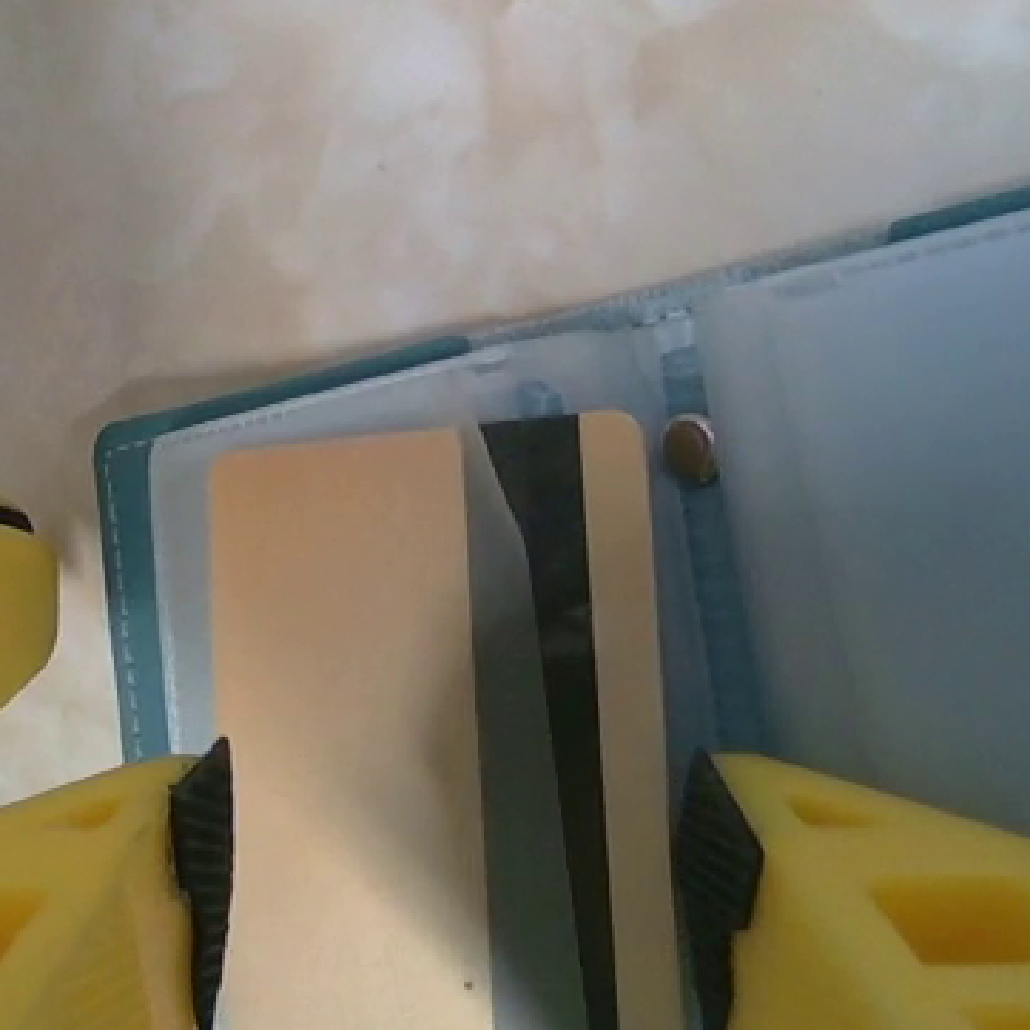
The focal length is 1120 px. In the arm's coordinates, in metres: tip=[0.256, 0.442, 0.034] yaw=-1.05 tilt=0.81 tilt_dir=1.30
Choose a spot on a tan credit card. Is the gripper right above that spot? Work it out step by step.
Tan credit card: at (351, 689)
Going straight down, the gripper lands at: (518, 786)
Error right in the picture ≈ -0.019 m
Error up in the picture ≈ 0.006 m
Picture right, in the arm's axes = (cos(yaw), sin(yaw)) = (cos(-1.05), sin(-1.05)) = (0.498, -0.867)
Picture up, in the arm's axes = (-sin(yaw), cos(yaw)) = (0.867, 0.498)
Move = error right × picture right + error up × picture up = -0.019 × (0.498, -0.867) + 0.006 × (0.867, 0.498) = (-0.004, 0.019) m
Target = tip + move = (0.256, 0.442) + (-0.004, 0.019) = (0.252, 0.461) m
Distance to move = √((-0.004)² + 0.019²) = 0.019 m
Lined up (within 0.02 m)? 0.019 < 0.02, so yes
